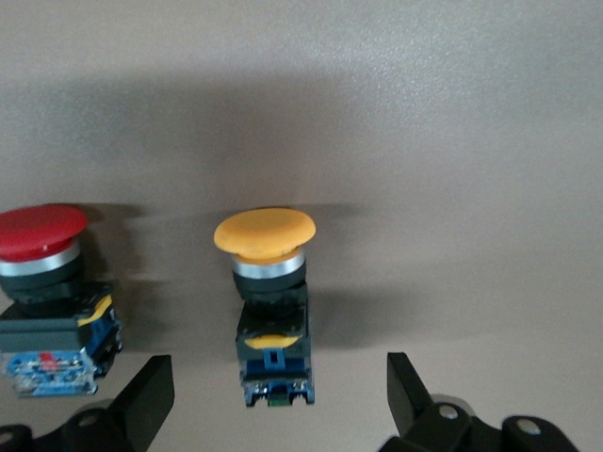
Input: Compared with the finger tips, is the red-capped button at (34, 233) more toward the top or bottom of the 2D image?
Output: Top.
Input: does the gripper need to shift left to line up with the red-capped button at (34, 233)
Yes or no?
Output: Yes.
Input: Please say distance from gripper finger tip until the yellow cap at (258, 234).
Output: 6.4 centimetres.
